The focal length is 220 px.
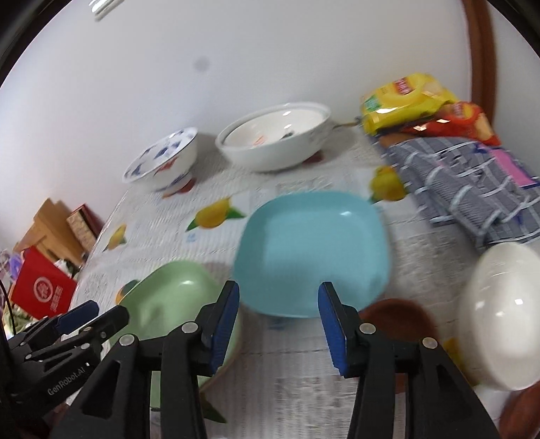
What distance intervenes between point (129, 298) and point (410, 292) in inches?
11.57

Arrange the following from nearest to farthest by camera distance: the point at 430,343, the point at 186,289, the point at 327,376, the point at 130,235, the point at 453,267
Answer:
the point at 430,343, the point at 327,376, the point at 453,267, the point at 186,289, the point at 130,235

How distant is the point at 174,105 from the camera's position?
1.330ft

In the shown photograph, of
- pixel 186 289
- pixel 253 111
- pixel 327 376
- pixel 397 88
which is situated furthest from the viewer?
pixel 253 111

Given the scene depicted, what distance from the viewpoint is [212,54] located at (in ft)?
1.093

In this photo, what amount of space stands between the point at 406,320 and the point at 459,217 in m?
0.111

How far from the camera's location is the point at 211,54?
1.089 feet

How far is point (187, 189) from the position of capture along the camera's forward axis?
1.295 ft

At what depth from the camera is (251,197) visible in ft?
0.982

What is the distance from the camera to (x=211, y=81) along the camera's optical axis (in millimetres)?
375

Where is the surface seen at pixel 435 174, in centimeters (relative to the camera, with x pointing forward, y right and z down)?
(17.8, 17.4, -5.1)

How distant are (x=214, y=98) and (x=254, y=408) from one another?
1.661ft

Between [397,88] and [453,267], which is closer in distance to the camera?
[453,267]

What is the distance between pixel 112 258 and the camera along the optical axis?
32.1cm

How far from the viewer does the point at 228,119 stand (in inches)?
17.06

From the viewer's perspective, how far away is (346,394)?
0.385 feet

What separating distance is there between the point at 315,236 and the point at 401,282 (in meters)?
0.101

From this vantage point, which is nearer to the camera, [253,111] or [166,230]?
[166,230]

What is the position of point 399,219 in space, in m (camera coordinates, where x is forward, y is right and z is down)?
(0.215, 0.146, -0.002)

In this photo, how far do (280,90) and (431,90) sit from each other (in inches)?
11.38

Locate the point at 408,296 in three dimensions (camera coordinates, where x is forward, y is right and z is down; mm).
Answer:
(156, 123, 68)

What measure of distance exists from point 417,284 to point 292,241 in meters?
0.137

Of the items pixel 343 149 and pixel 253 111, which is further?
pixel 253 111
